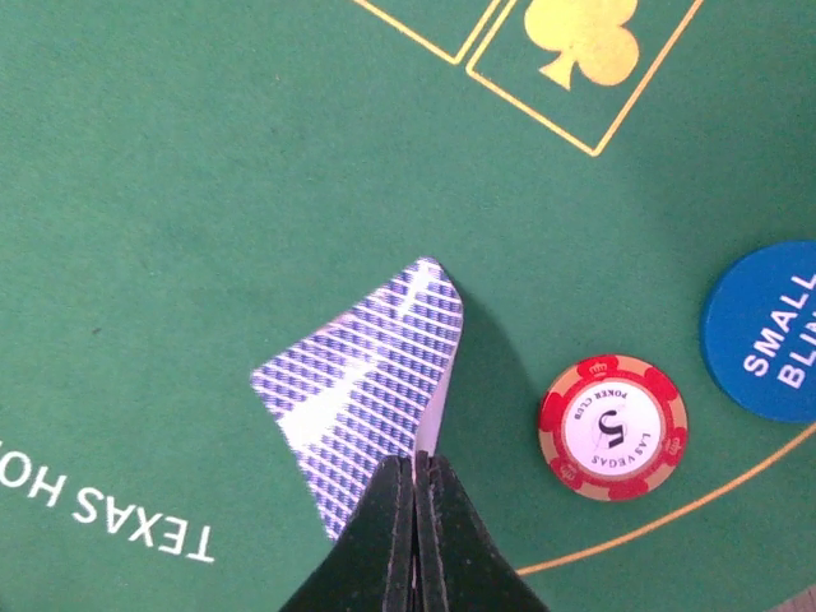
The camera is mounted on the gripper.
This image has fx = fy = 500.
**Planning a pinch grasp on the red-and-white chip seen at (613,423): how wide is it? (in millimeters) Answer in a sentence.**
I'd estimate 40 mm.

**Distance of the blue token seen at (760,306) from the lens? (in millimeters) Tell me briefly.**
Looks like 130 mm.

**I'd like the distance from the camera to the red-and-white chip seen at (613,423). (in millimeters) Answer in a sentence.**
The depth is 133 mm.

